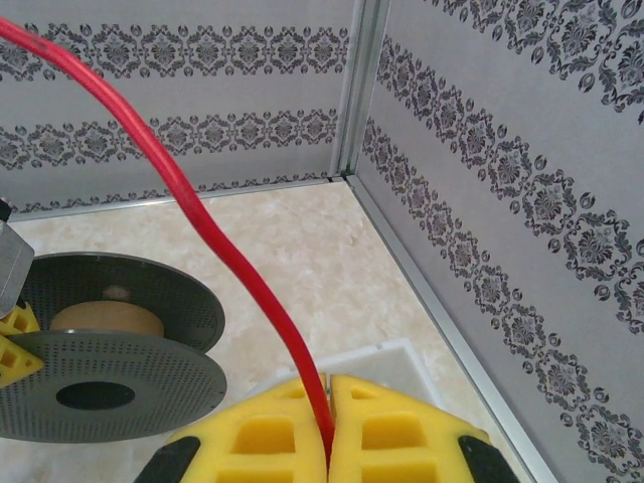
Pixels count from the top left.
the spot at <127, 358> camera range (cm)	26.1
the spot at <345, 211> to the spot at <299, 202> straight line (cm)	7.9
the spot at <122, 400> depth value (cm)	30.5
direct distance the spot at <361, 300>–the spot at <227, 170> (cm)	36.0
sensor-to-spot at <345, 211> distance (cm)	66.2
the spot at <214, 371>-the spot at <299, 202> closer to camera	spot at <214, 371>
Euclidean the spot at <127, 358>–the spot at <122, 400> (cm)	6.9
viewer distance to the spot at <227, 170> (cm)	72.0
